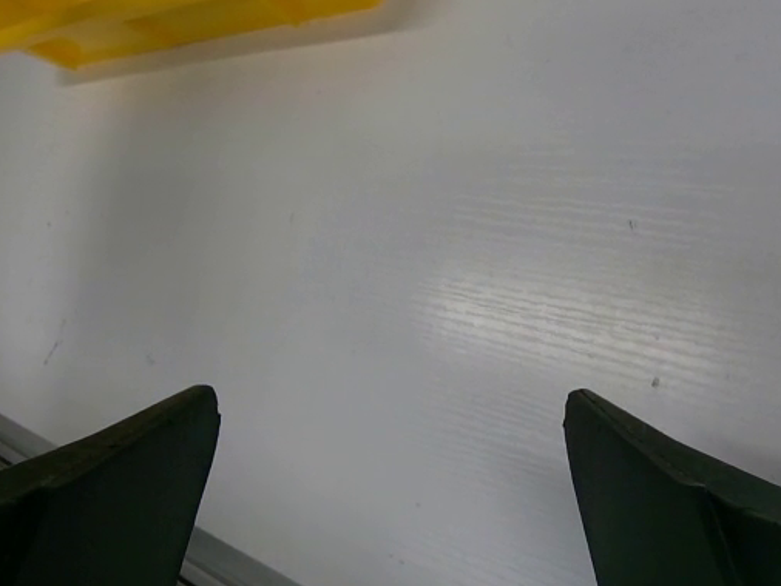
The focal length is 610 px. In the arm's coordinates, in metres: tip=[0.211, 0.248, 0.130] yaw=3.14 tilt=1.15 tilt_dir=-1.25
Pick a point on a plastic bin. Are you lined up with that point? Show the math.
Plastic bin: at (70, 13)
Spot straight below the gripper: (562, 416)
Error right in the image ≈ -0.287 m
Error up in the image ≈ 0.259 m
Image right, in the arm's axes = (cos(yaw), sin(yaw)) = (cos(3.14), sin(3.14)) = (-1.000, 0.002)
Image up, in the arm's axes = (-sin(yaw), cos(yaw)) = (-0.002, -1.000)
Move = error right × image right + error up × image up = -0.287 × (-1.000, 0.002) + 0.259 × (-0.002, -1.000) = (0.286, -0.260) m
Goal = tip + move = (0.211, 0.248) + (0.286, -0.260) = (0.497, -0.012) m
Distance to move = √(0.286² + (-0.260)²) = 0.387 m
Lined up (within 0.02 m)? 0.387 ≥ 0.02, so no
